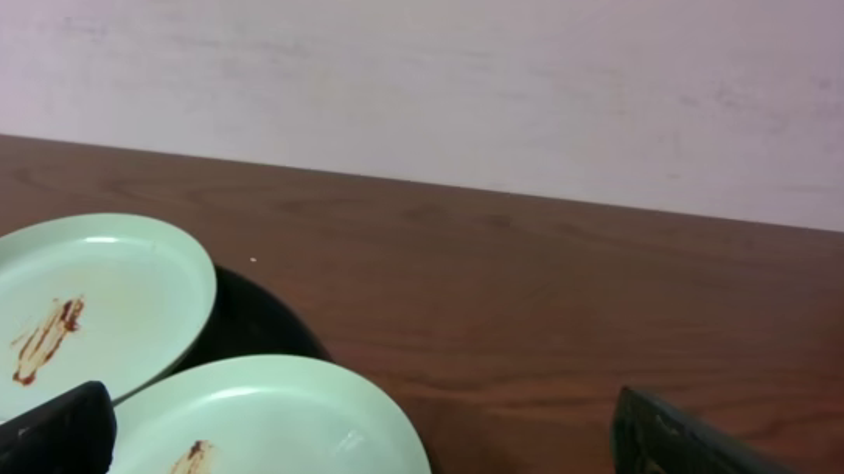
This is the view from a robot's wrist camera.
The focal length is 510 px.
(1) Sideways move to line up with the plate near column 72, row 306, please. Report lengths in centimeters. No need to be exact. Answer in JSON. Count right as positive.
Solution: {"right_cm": -19}
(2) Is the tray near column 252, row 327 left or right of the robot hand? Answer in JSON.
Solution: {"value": "left"}
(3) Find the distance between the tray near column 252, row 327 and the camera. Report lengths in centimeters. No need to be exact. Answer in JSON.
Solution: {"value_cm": 36}
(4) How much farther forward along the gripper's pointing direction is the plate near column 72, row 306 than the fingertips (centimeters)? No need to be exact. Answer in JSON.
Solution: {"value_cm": 22}
